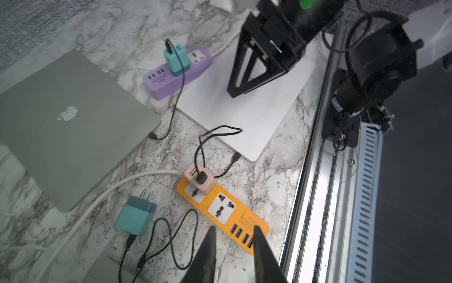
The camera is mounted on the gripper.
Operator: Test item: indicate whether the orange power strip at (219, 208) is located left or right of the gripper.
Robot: Left.
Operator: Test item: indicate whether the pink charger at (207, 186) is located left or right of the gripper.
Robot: Left.
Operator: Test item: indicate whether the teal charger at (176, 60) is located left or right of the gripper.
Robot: Left.
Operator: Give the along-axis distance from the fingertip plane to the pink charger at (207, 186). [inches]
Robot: 4.3 inches.
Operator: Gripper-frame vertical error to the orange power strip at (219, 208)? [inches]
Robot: Down by 4.1 inches.
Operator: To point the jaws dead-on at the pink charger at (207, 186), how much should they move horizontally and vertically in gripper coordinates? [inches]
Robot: Left by 1.2 inches and down by 2.4 inches.
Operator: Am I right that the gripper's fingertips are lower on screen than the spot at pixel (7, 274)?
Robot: No.
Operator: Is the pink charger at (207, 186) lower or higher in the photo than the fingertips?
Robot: Higher.
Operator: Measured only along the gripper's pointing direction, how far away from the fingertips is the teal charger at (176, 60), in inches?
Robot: 11.5 inches.
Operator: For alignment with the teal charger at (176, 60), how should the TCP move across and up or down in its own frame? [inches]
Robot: Left by 4.3 inches and up by 3.4 inches.
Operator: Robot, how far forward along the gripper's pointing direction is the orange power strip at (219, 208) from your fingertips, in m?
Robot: 0.113 metres.
